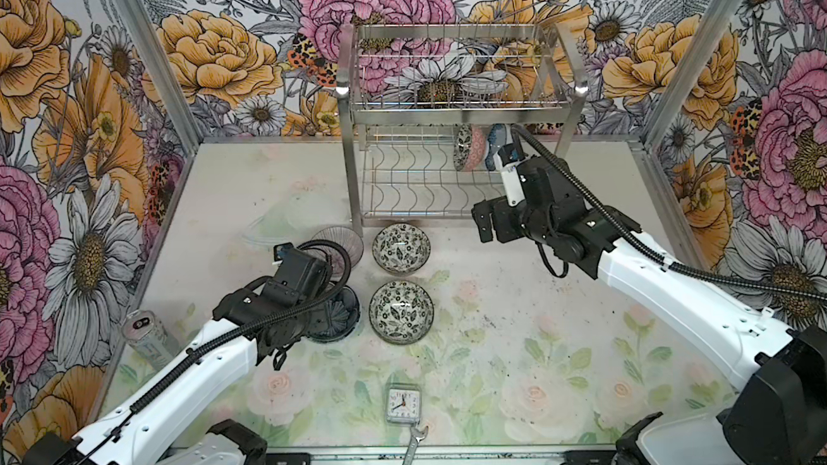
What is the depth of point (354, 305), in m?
0.88
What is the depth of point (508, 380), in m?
0.86
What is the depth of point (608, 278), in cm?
56.3
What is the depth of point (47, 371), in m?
0.75
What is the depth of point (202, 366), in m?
0.50
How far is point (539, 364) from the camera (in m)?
0.87
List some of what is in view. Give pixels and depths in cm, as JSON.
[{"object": "small square white clock", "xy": [404, 398], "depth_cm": 81.4}, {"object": "silver metal wrench", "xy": [416, 437], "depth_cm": 79.0}]
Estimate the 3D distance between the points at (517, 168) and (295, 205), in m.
0.61
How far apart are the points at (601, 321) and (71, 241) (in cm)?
97.0
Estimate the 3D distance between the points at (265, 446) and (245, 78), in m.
0.78
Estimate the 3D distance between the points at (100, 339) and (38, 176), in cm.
33.4
